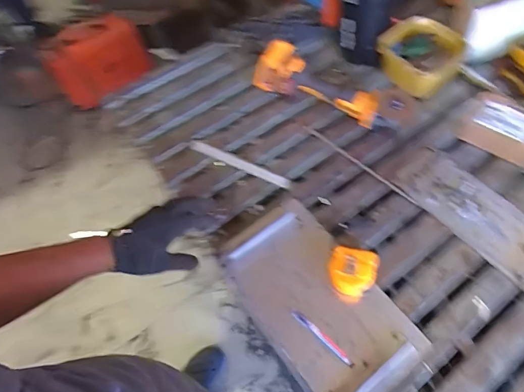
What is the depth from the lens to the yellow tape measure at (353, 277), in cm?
70.9
